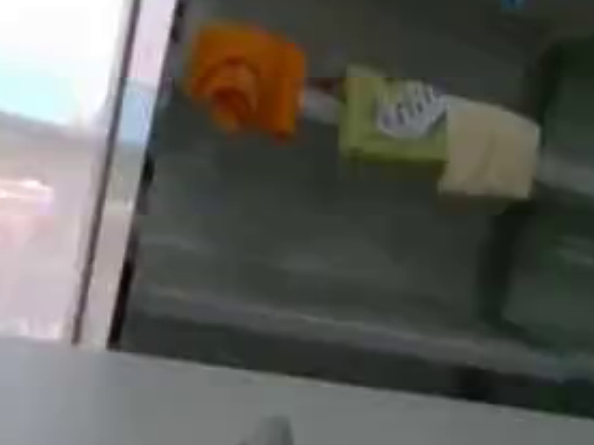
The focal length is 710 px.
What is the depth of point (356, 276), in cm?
164.5
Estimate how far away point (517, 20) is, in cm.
156.1
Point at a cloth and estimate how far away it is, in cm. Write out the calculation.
Location: (248, 69)
Opposite edges: (189, 70), (299, 91)
Apparent span = √((299 − 189)² + (91 − 70)²) = 112 px
Real span ≈ 17.5 cm
Distance = focal length × real span ÷ apparent span = 710 × 17.5 ÷ 112 = 110.9 cm
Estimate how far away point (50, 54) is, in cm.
155.8
